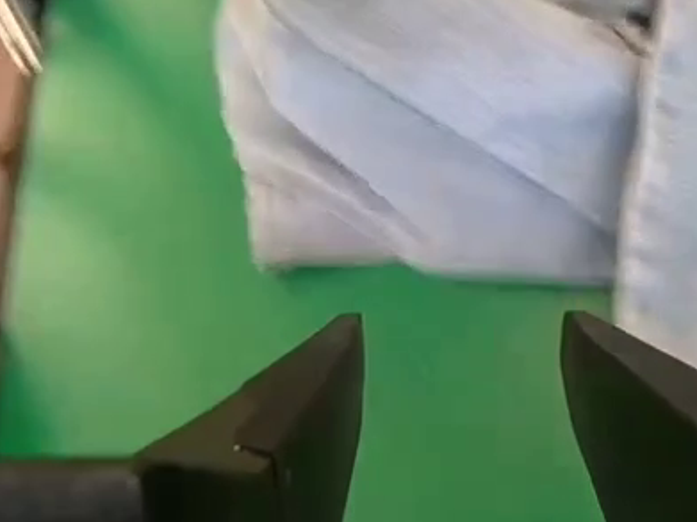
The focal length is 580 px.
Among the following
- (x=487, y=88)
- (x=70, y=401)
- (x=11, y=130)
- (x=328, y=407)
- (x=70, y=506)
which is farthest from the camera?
(x=11, y=130)

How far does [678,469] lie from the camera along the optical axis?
0.07 metres

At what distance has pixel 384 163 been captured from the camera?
29.6 cm

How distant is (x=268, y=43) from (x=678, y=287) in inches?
9.11

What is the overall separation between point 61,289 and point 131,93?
167 mm

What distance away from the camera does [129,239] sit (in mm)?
402

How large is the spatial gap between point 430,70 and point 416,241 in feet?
0.29

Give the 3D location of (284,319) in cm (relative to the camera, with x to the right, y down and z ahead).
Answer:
(-3.4, 3.2, 32.6)

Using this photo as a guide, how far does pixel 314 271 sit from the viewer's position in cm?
33.2

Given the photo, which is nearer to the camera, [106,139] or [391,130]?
[391,130]

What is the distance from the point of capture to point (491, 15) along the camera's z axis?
243 millimetres

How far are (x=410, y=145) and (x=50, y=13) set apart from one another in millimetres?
460

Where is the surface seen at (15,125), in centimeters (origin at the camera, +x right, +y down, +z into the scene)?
(-27.9, -11.5, 51.4)

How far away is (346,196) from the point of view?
31.3 centimetres

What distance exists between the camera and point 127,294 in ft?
1.25

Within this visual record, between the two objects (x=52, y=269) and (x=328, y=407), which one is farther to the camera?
(x=52, y=269)

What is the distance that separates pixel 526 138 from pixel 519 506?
163mm

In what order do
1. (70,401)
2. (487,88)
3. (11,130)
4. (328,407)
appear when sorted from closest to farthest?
(328,407) < (487,88) < (70,401) < (11,130)

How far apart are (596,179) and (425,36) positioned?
0.341 ft

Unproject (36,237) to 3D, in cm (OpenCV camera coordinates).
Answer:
(-22.3, -1.7, 44.0)

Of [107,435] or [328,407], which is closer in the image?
[328,407]

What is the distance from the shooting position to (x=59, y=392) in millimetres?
368

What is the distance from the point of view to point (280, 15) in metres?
0.28
